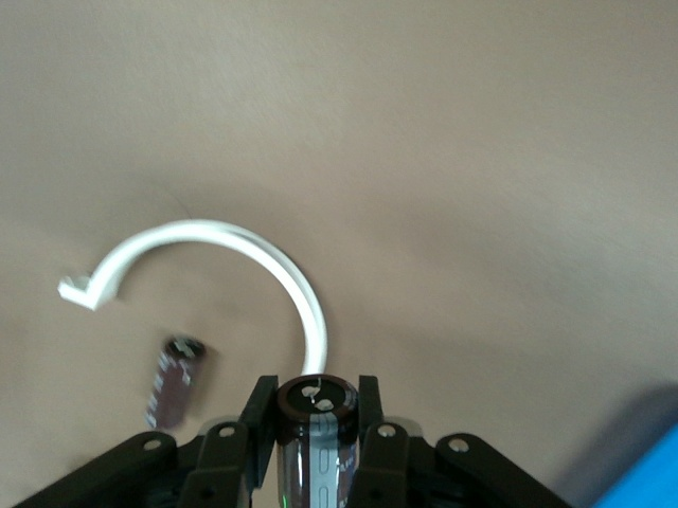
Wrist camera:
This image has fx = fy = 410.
How far off is the electrolytic capacitor at (314, 430) from whoever took this picture? In centimetres, please.
about 12.9cm
So which is further, the spot at pixel (381, 67) or the spot at pixel (303, 432)?
the spot at pixel (381, 67)
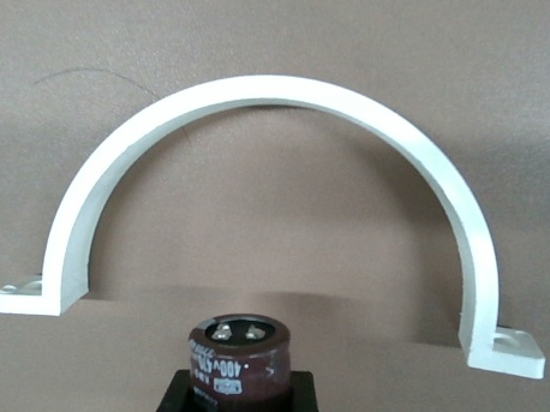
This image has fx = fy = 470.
How far off is the capacitor at (238, 365) from whoever took this picture? In centimetres, please.
about 12.4cm
So which is further, the spot at pixel (103, 364) or the spot at pixel (515, 168)?
the spot at pixel (103, 364)
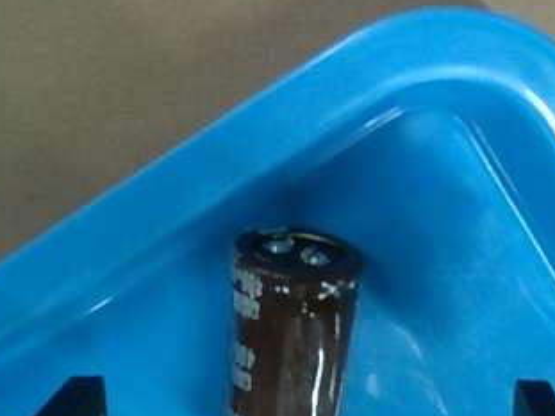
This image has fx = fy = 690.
How far off is the capacitor at (286, 375) from whoever took this picture? In centimetres, please.
about 14.8cm
